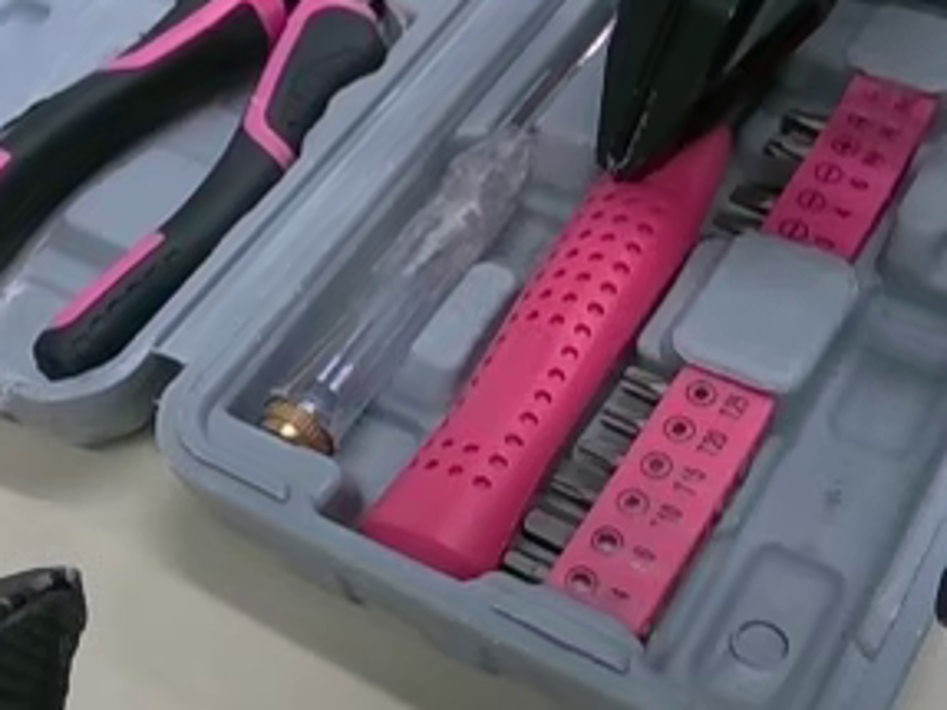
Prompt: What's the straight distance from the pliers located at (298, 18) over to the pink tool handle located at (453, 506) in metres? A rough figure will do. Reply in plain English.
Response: As the crow flies, the pliers located at (298, 18) to the pink tool handle located at (453, 506) is 0.12 meters.

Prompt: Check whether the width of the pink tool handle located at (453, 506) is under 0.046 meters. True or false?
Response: True

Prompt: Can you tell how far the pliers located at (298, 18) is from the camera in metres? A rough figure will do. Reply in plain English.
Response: The camera is separated from the pliers located at (298, 18) by 0.26 meters.

